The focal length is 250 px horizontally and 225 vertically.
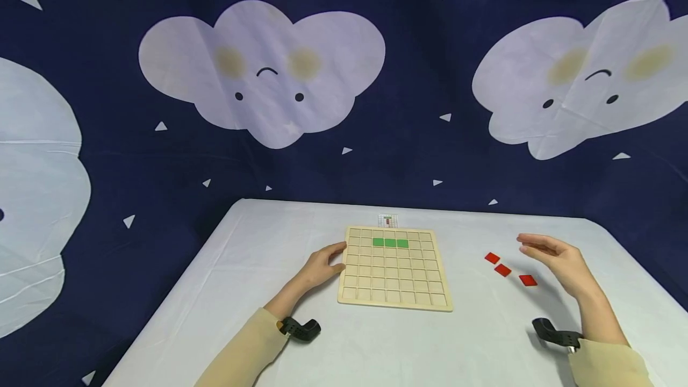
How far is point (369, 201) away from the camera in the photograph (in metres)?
0.726

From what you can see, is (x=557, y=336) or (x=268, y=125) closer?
(x=557, y=336)

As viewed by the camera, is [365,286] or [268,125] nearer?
[365,286]

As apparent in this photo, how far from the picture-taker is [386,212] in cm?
70.5

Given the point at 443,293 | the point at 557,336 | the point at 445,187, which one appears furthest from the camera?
the point at 445,187

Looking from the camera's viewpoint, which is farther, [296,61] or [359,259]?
[359,259]

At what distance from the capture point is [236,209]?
0.721 m

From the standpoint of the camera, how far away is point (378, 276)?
53.9cm

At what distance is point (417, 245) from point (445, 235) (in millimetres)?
81

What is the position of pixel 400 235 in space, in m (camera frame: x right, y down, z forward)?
(0.146, 0.115, 0.631)

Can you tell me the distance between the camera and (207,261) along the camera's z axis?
1.892 ft

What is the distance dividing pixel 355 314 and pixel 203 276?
33.6cm

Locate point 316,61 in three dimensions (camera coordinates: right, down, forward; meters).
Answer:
(-0.049, -0.275, 0.474)

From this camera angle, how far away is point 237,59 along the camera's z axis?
0.482 m

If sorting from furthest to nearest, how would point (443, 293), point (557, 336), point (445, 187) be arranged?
point (445, 187) → point (443, 293) → point (557, 336)

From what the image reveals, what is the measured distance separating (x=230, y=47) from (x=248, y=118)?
0.492ft

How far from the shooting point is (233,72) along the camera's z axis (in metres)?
0.501

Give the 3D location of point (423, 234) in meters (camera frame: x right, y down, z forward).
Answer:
(0.204, 0.112, 0.634)

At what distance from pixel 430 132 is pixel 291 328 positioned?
51.0 centimetres

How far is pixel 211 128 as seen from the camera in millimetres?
588

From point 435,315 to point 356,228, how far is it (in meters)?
0.270

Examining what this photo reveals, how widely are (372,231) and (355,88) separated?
371 mm

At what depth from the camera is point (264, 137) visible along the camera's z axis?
0.601 metres
